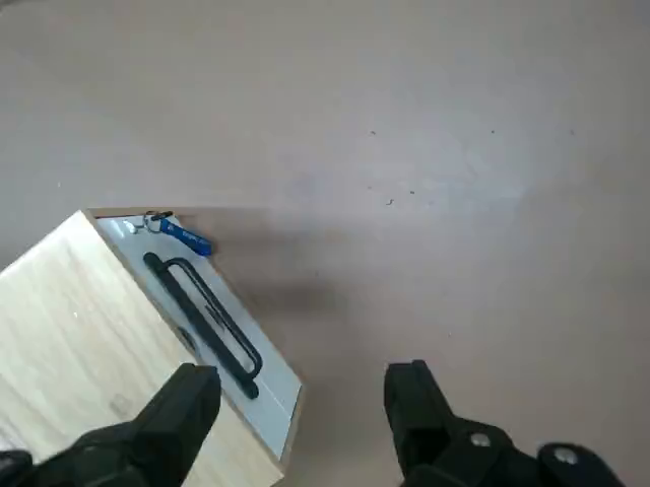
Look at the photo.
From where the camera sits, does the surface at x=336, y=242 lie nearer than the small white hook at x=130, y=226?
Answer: no
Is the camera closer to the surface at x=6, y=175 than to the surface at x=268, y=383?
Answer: no
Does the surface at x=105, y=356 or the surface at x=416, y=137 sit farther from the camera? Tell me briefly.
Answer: The surface at x=416, y=137 is the farther one.
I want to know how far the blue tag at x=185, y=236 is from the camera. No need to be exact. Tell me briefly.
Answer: Roughly 52 centimeters from the viewpoint.
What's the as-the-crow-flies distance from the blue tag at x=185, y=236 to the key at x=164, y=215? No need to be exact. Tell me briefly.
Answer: Estimated: 4 centimeters.
